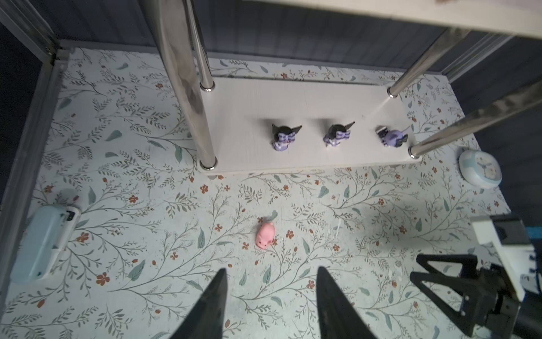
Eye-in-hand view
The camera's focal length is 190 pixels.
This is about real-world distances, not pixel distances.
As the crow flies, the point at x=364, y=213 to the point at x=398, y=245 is ten centimetres.
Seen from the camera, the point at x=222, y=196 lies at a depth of thirty-nine centimetres.
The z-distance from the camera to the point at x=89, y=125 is thirty-eight centimetres.
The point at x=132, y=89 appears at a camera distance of forty-three centimetres.
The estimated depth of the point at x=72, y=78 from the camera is forty-one centimetres.
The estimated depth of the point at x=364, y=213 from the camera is forty-four centimetres.
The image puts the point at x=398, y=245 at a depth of forty-four centimetres.
